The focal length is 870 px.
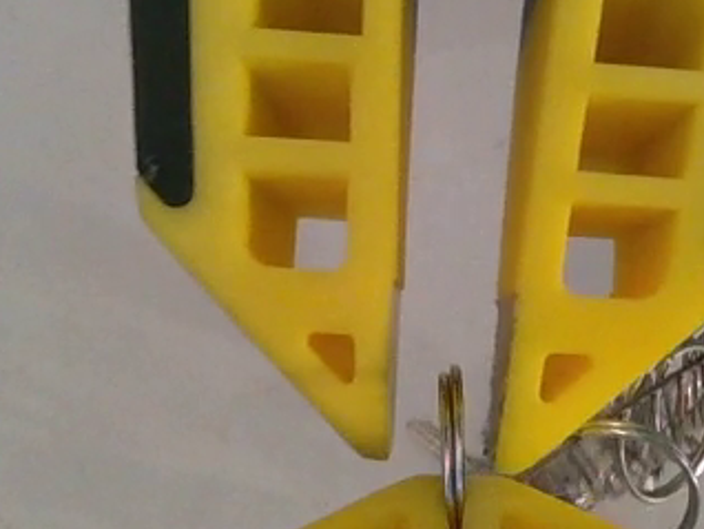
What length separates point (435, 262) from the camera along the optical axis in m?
0.324

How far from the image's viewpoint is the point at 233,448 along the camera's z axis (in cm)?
33.3

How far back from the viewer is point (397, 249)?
0.090 m

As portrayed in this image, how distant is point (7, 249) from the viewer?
0.381 meters

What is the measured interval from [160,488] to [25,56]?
0.661 ft

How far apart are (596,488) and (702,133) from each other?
224mm

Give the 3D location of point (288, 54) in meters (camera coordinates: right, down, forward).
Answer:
(-0.006, -0.021, 0.085)

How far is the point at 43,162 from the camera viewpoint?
386 mm

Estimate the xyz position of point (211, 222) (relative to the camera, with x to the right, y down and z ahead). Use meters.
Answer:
(-0.014, -0.004, 0.091)

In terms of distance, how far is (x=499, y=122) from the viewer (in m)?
0.328

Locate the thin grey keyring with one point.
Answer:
(452,415)

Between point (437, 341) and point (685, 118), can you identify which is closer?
point (685, 118)

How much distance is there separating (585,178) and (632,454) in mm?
220

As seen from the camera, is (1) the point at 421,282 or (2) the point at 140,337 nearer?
(1) the point at 421,282

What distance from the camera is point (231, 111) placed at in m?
0.087

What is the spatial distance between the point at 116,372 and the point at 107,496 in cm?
4.6

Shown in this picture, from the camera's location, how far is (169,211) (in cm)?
9.1

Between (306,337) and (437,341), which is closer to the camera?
(306,337)
